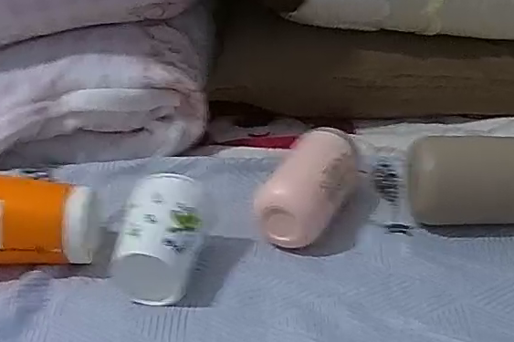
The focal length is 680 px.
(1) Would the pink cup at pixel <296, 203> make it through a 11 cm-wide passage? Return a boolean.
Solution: True
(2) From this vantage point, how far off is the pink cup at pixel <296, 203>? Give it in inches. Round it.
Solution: 21 in.
